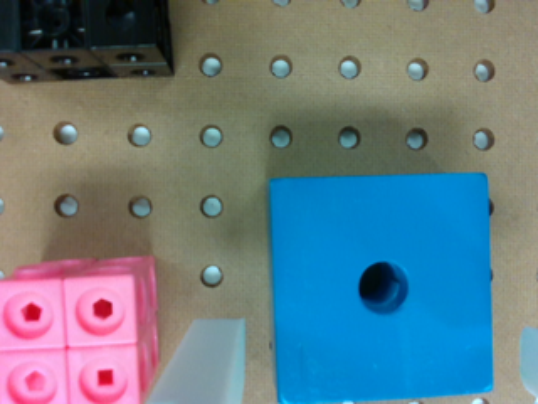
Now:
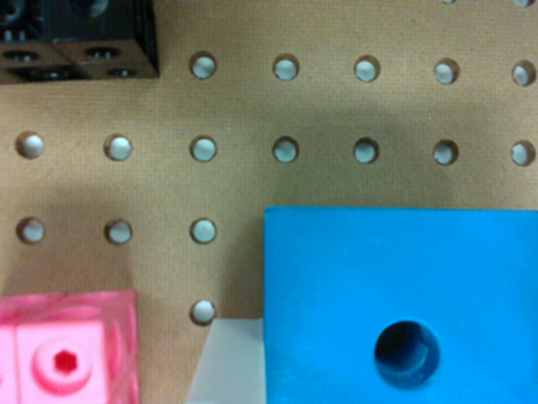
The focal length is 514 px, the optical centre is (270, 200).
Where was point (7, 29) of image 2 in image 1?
[54, 38]
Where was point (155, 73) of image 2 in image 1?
[170, 72]
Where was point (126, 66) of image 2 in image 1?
[147, 67]
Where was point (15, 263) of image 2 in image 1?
[54, 233]
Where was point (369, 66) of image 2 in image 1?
[351, 65]
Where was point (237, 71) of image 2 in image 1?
[240, 70]
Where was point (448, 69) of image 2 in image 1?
[418, 68]
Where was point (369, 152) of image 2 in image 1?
[351, 139]
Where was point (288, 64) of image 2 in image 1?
[283, 64]
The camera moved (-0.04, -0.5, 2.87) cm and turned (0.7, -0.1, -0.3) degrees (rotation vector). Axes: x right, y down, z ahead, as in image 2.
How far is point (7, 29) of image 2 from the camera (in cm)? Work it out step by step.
Match in image 1: (54, 38)
Lens distortion: small
With the camera's turn undone = (54, 38) rotated by (-0.7, 0.1, 0.3) degrees = (57, 44)
Parallax in x = 57 - 7 = 50 px
Pixels from centre = 57 - 270 = -213 px
Depth = (focal length * move right - pixels from centre * move ahead) / parallax = (514 * (-0.04) - (-213) * 2.87) / 50 = (-20.56 - (-611.31)) / 50 = 590.75 / 50 = 11.8 cm
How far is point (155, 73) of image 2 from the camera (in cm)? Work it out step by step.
Match in image 1: (170, 72)
Lens distortion: small
With the camera's turn undone = (170, 72) rotated by (-0.7, 0.1, 0.3) degrees = (172, 78)
Parallax in x = 172 - 155 = 17 px
Pixels from centre = 172 - 270 = -98 px
Depth = (focal length * move right - pixels from centre * move ahead) / parallax = (514 * (-0.04) - (-98) * 2.87) / 17 = (-20.56 - (-281.26)) / 17 = 260.7 / 17 = 15.3 cm
